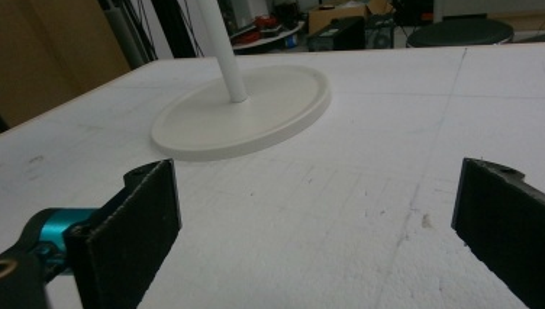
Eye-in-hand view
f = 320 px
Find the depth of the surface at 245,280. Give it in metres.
0.170 m
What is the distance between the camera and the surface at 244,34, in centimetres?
322.2 cm
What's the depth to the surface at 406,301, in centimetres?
14.0 cm
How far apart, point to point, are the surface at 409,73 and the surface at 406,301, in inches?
10.8 in
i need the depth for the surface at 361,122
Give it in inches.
11.1 in
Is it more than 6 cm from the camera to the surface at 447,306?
yes
